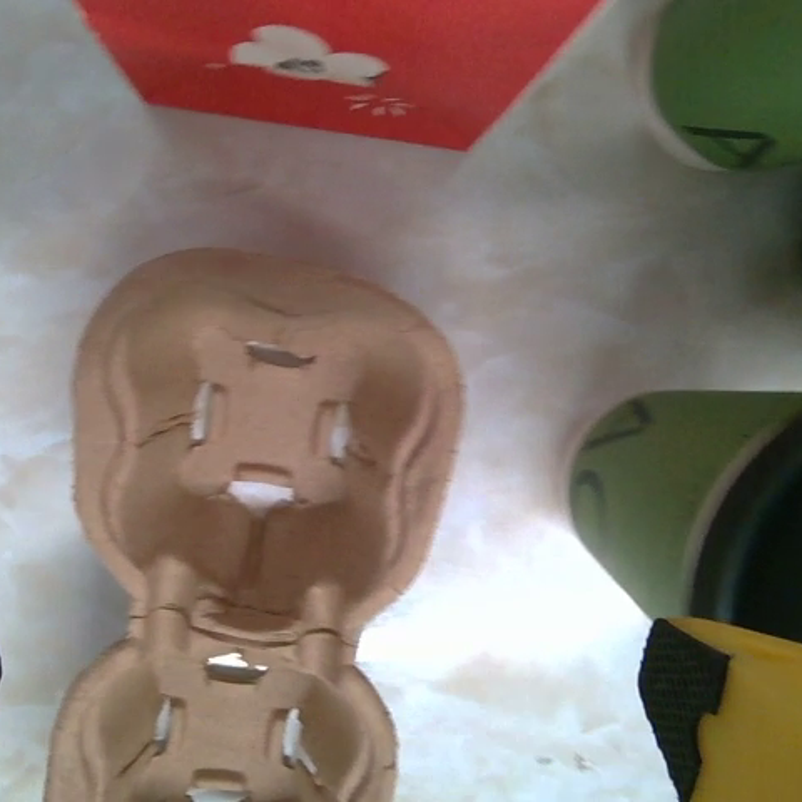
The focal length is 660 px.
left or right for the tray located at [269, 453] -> left
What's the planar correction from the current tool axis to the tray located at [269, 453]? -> 0.7 inches to the left, 1.6 inches down
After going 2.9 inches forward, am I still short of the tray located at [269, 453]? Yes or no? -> yes
